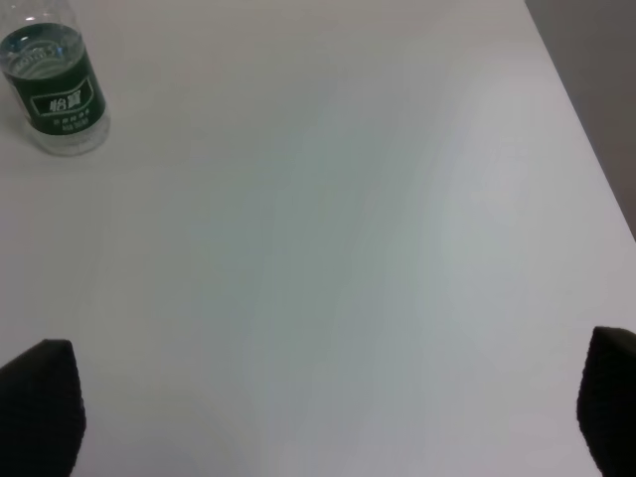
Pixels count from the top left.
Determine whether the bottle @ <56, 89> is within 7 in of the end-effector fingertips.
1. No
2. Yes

1

